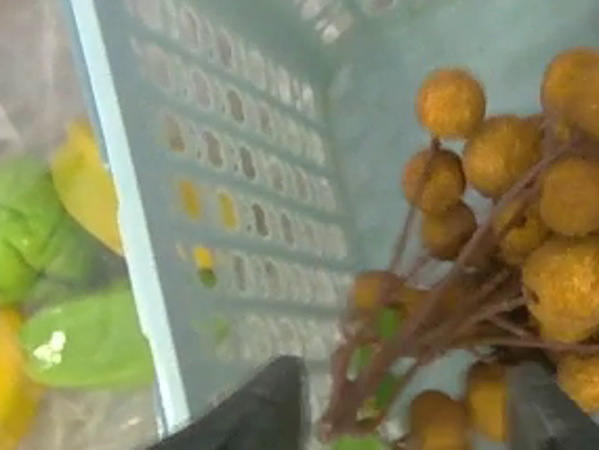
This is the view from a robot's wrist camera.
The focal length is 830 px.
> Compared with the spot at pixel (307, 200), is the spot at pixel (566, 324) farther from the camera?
no
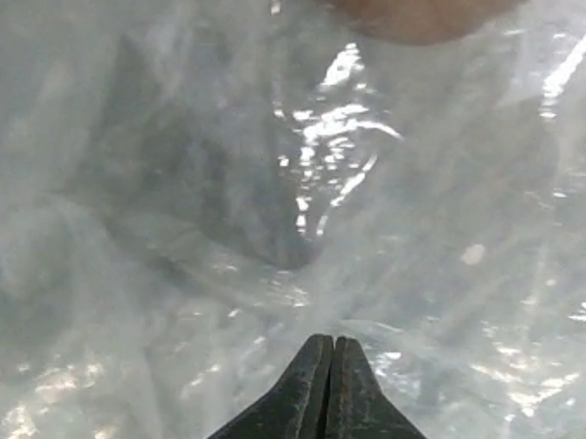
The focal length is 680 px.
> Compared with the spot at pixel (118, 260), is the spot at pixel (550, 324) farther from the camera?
yes
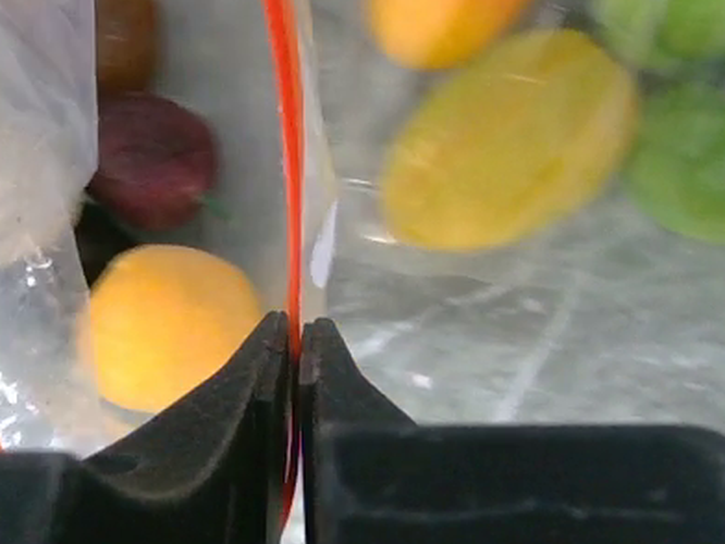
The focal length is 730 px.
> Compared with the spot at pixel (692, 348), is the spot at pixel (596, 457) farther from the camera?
no
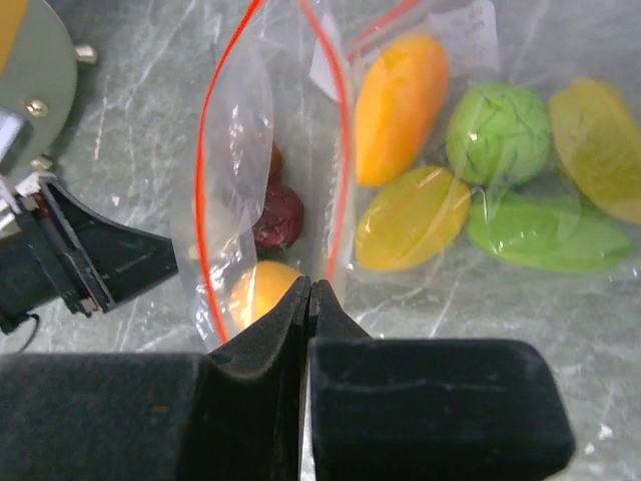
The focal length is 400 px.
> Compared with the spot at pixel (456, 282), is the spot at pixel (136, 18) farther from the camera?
yes
